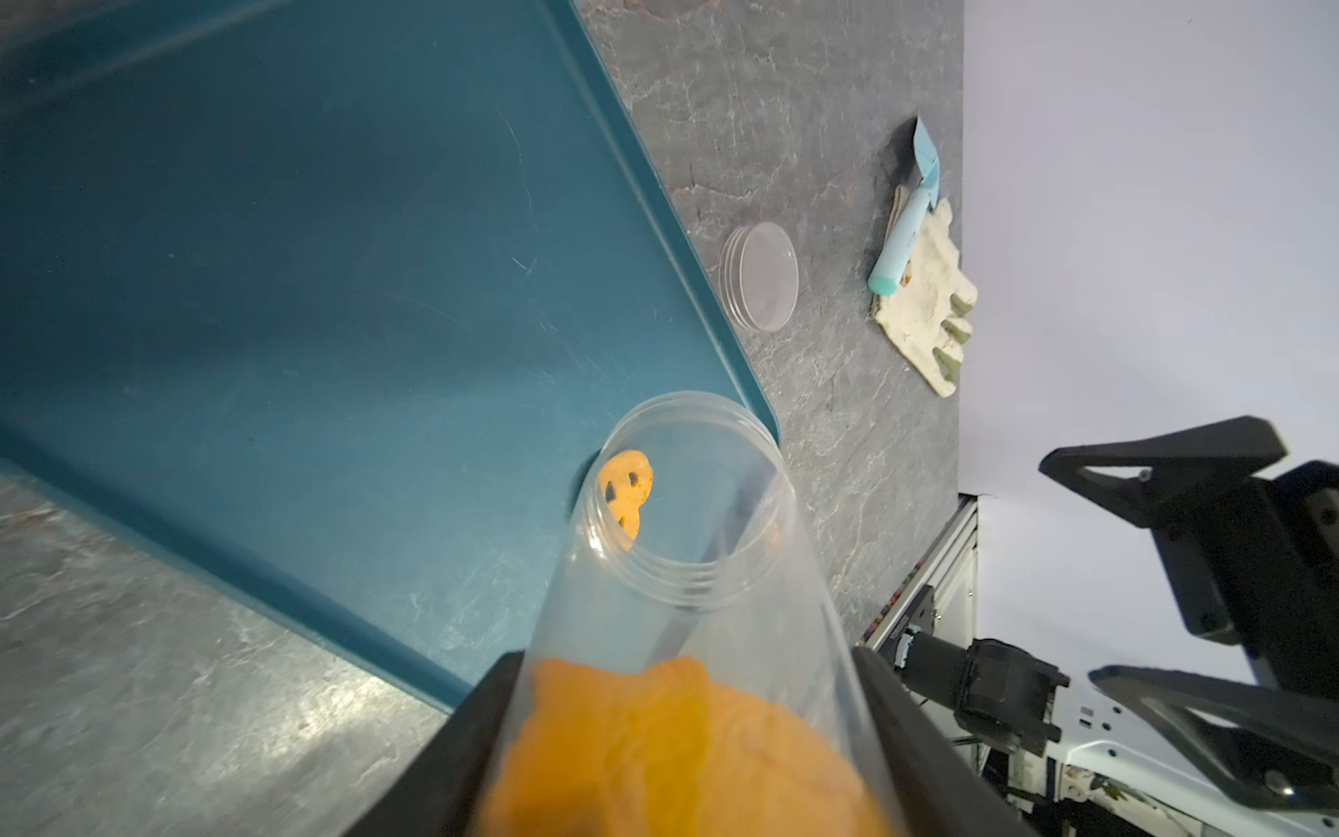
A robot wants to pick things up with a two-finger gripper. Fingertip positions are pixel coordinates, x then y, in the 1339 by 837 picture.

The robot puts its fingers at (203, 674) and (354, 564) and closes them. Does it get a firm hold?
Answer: Yes

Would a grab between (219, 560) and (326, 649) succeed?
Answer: No

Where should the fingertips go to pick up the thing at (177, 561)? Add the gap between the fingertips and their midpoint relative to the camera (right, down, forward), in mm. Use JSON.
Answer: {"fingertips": [[295, 676], [360, 601]], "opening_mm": 25, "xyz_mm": [-115, 70, 156]}

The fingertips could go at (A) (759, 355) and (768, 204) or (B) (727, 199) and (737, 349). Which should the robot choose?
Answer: A

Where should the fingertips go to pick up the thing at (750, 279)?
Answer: [[753, 206], [763, 349]]

